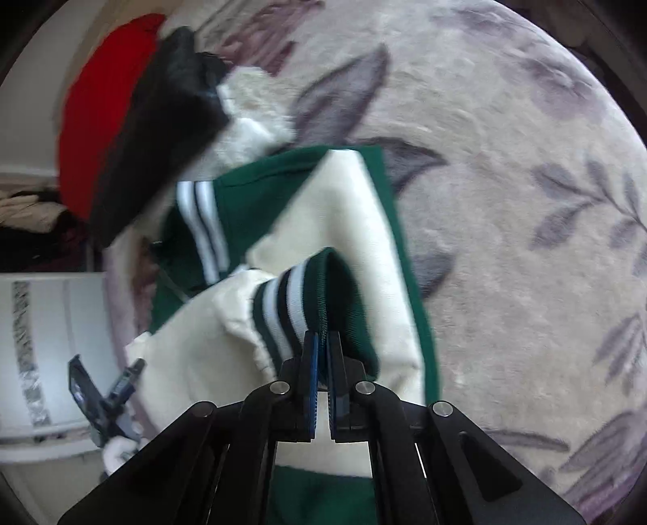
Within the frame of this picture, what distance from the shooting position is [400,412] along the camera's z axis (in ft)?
0.197

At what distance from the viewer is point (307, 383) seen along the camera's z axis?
0.077 metres

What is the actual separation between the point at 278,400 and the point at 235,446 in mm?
20

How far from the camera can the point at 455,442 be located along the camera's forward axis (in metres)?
0.047

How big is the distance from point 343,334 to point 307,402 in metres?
0.058

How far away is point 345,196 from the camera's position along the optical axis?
16.1cm

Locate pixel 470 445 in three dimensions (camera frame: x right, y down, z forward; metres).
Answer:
(0.042, 0.047, 0.047)

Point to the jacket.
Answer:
(282,242)

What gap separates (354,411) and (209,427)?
43 mm

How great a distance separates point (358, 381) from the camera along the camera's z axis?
0.257ft

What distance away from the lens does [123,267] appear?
480mm

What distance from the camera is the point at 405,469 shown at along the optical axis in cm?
4.2

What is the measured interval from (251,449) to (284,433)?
1.3 centimetres

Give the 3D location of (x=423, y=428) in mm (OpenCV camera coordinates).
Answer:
(30, 45, 58)

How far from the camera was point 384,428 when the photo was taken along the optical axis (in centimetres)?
5.4
